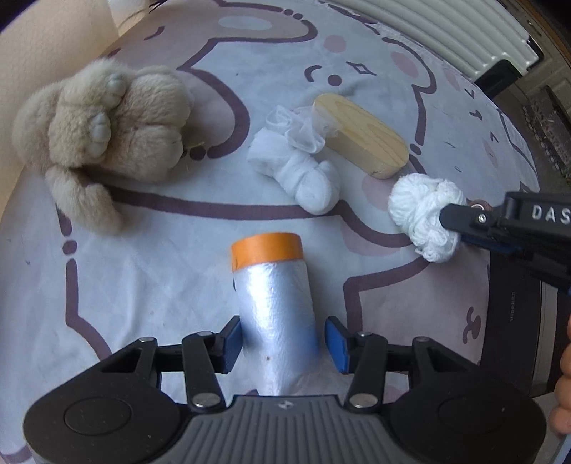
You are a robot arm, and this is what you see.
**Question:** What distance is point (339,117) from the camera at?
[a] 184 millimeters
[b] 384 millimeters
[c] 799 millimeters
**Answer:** a

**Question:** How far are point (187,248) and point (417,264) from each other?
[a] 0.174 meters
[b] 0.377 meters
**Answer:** a

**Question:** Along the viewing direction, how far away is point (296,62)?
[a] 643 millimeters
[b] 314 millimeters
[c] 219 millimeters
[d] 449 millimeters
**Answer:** c

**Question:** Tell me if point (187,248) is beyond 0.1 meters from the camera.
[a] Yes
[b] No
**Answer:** a

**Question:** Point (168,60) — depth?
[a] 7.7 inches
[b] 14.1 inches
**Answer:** a

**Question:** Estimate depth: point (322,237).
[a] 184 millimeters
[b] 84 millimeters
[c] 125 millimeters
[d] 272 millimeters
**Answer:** a

